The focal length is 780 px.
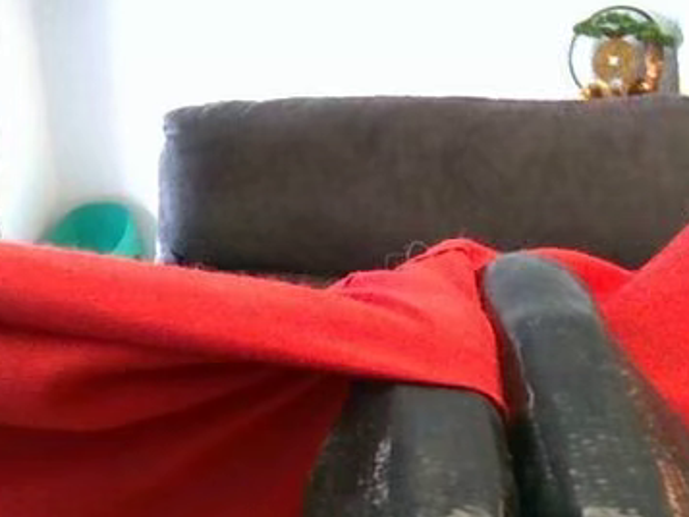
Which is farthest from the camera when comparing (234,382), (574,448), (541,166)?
(541,166)

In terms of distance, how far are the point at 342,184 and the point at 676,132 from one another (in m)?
0.369

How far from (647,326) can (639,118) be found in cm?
82.9

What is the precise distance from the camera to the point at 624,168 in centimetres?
84.1

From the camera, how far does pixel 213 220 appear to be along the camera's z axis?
36.48 inches

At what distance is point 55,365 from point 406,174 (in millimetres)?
815

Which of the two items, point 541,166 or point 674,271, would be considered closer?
point 674,271

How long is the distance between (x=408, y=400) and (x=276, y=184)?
33.46 inches

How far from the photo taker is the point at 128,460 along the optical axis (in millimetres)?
85

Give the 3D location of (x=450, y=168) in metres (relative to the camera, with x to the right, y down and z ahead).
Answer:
(0.116, -0.097, 0.863)

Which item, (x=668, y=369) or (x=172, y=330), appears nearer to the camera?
(x=172, y=330)

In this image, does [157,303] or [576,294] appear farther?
[576,294]

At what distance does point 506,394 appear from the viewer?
0.209 ft

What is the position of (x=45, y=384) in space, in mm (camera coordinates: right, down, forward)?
(-26, 11, 67)

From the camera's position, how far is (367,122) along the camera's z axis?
0.888 metres

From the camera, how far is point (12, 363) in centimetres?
6.7

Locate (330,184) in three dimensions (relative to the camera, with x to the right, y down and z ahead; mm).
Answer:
(-16, -82, 886)

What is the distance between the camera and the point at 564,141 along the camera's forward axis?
85.4 centimetres

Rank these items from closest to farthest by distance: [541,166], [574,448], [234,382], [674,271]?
1. [574,448]
2. [234,382]
3. [674,271]
4. [541,166]

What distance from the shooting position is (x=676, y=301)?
9.6cm

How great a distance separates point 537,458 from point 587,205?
83.0 cm

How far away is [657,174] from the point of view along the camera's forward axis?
0.838 m
